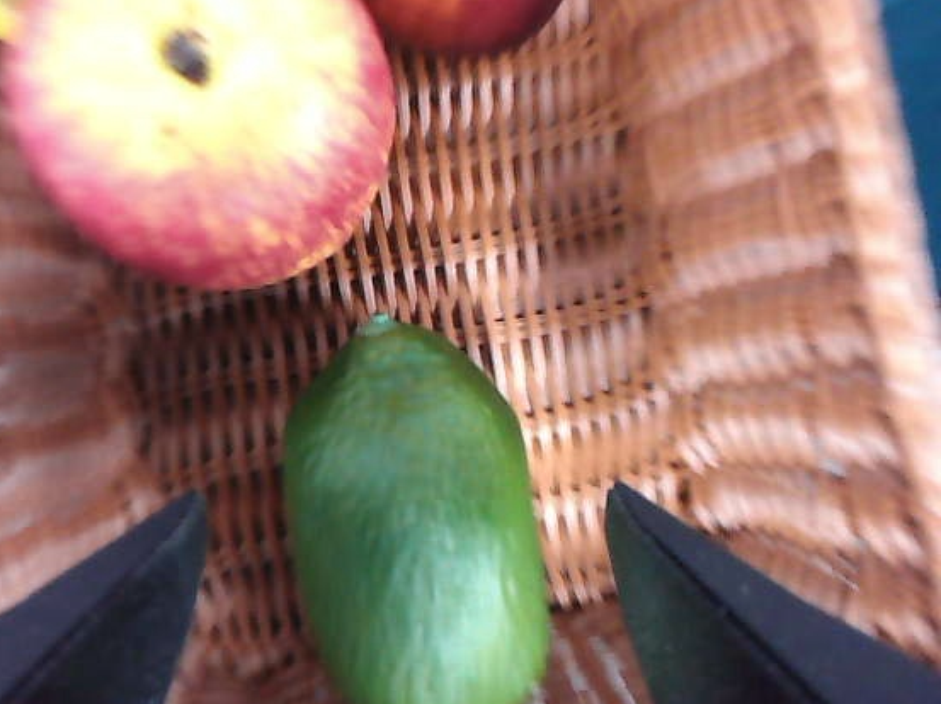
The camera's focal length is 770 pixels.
Which of the avocado or the red-yellow apple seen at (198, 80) would come nearer the other if slid leftward in the camera's view?
The avocado.
Is the wicker basket seen at (647, 208) closer to the image's left edge than to its right edge?
No.
Tap the avocado on its side nearest the red-yellow apple. Does it scoot left or right as the camera sees it?
Right.
Treating the image as a 2D array with row 0 at the bottom, is the avocado in a lower-numbered row than the red-yellow apple?
Yes.
Suppose the gripper picks items starting from the bottom of the frame and working up. Which of the red-yellow apple or the avocado does it pick first?
The avocado.
Between saying the wicker basket seen at (647, 208) is on the photo's right and saying it is on the photo's left, which is accurate, the second or the first?
The first.
